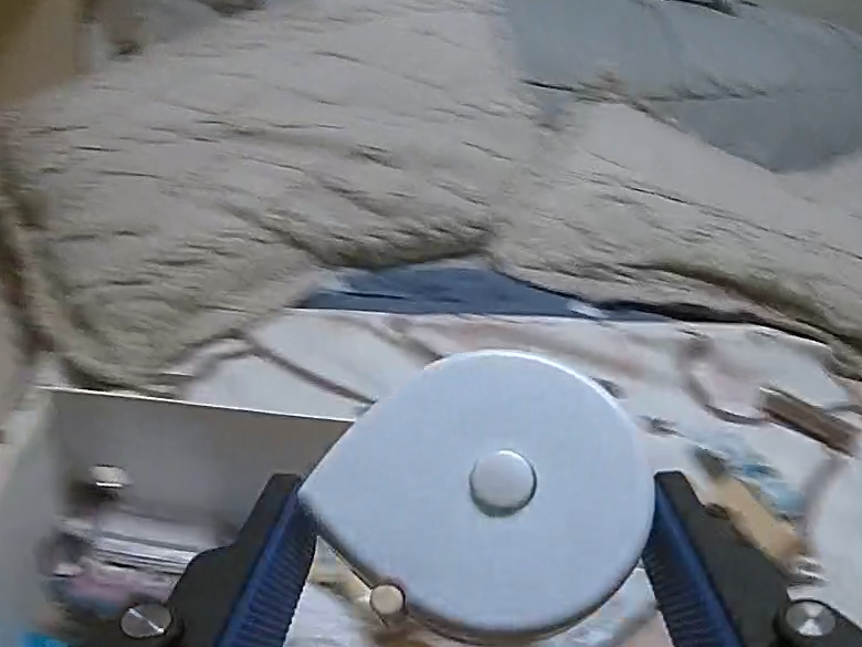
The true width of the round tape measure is 4.8 centimeters.
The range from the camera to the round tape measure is 10.3 centimeters.
